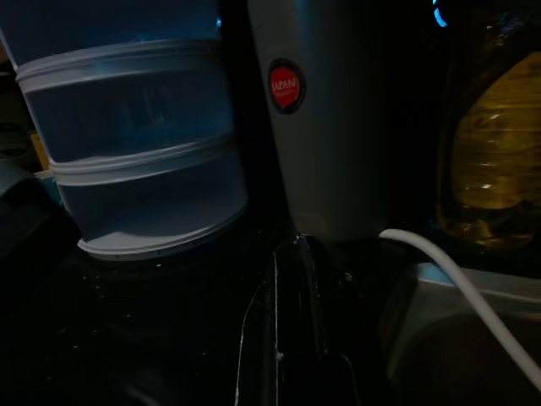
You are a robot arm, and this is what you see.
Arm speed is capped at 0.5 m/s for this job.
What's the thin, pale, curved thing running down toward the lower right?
It looks like a white hose or cable.
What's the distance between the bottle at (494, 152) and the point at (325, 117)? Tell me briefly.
Somewhere around 15.0 centimetres.
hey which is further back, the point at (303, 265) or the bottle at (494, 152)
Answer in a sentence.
The bottle at (494, 152) is more distant.
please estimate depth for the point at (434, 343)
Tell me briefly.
Around 26.5 centimetres.
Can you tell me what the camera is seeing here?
A dark countertop with stacked clear-fronted containers on the left, a tall grey cylinder with a red round sticker in the middle, and a container of yellow liquid on the right.
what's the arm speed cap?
0.5 m/s
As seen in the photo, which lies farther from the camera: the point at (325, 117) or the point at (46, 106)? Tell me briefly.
Farther: the point at (46, 106)
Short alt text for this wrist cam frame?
Dimly lit counter with containers
